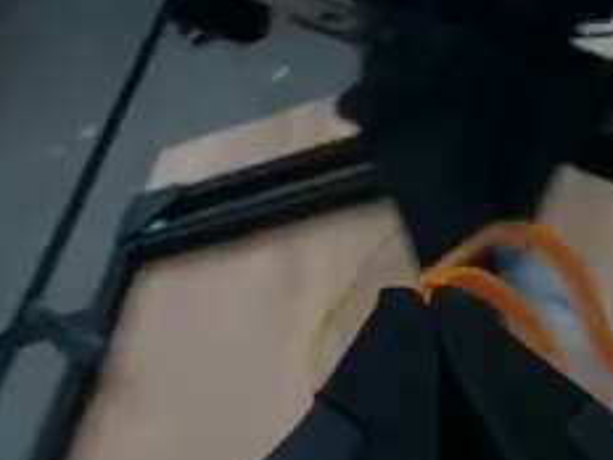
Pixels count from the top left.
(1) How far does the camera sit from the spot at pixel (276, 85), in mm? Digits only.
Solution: 2594
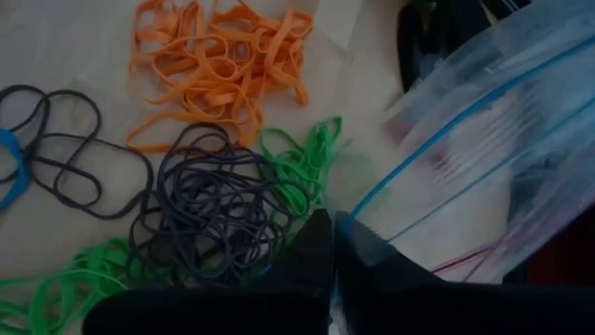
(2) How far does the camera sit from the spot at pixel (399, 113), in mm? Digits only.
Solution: 321
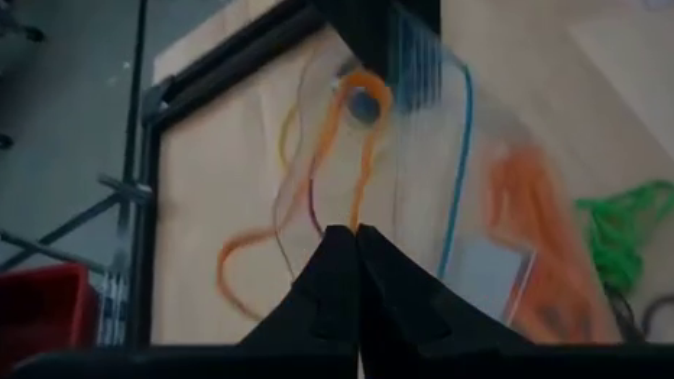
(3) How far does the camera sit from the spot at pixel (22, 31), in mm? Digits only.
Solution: 3515
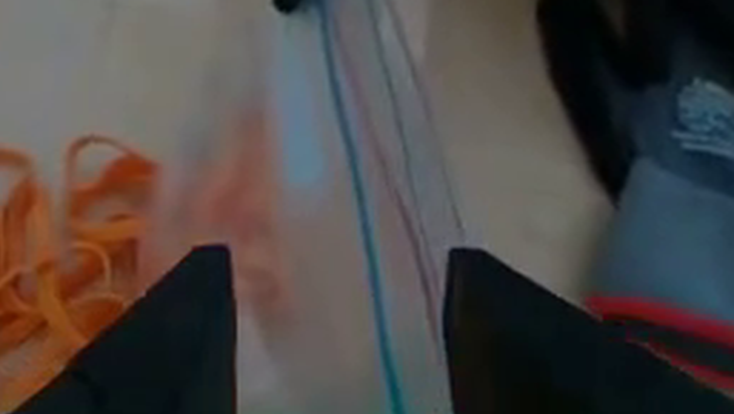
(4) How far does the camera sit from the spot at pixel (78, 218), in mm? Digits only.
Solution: 300
